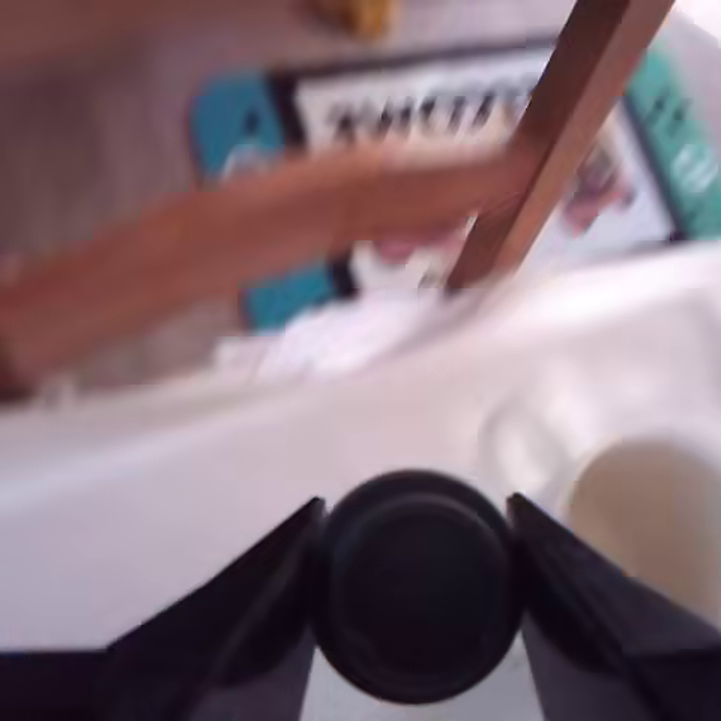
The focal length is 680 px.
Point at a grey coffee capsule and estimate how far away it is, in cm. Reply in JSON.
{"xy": [418, 585], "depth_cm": 10.5}
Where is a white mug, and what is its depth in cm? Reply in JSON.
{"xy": [666, 527], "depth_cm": 26.4}
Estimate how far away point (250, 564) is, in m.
0.103
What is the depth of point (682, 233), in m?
0.311
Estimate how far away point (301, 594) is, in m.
0.109
